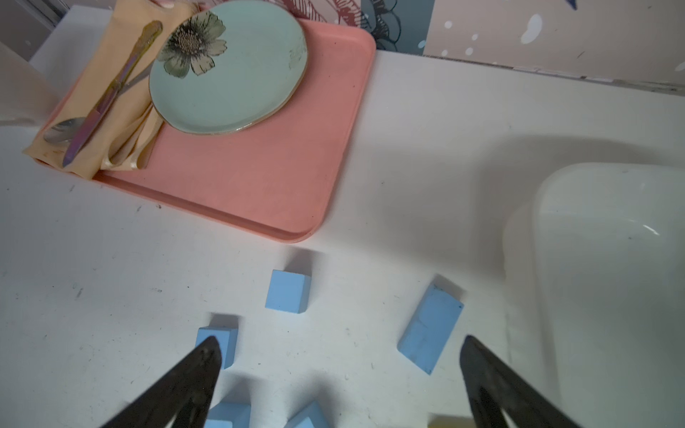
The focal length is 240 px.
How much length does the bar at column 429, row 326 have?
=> 59mm
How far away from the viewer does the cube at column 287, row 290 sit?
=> 203mm
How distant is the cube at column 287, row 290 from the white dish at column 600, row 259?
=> 279mm
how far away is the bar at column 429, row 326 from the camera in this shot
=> 198mm
